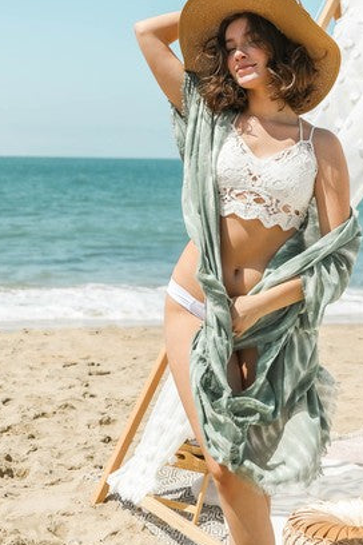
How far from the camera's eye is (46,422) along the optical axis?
17.4 ft

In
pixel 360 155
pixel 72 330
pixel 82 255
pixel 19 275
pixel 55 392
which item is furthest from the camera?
pixel 82 255

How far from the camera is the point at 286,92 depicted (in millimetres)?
2491

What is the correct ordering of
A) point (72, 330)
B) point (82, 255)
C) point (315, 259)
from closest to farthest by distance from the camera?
1. point (315, 259)
2. point (72, 330)
3. point (82, 255)

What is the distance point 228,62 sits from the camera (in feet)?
8.35

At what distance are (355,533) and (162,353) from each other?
3.47 feet

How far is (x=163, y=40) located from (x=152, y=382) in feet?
5.39

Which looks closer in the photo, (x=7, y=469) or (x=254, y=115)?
(x=254, y=115)

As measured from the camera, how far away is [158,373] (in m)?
3.74

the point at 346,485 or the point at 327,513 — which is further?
the point at 346,485

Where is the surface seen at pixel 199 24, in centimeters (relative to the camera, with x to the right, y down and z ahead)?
(6, -79, 263)

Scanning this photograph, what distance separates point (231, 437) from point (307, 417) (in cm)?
26

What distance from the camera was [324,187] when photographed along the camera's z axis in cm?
251

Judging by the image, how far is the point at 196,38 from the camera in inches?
105

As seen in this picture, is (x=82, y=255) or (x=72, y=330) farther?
(x=82, y=255)

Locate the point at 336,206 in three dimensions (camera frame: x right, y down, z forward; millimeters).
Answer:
(470, -200, 2503)

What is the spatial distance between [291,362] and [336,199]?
515mm

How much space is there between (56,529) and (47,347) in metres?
3.82

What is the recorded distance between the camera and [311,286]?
2.42 metres

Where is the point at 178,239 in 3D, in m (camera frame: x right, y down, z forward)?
(-0.09, -0.89, 22.47)

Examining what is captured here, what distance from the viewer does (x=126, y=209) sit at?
32046 mm

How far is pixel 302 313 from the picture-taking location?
2.54 meters

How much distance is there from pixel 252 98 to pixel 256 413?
97cm
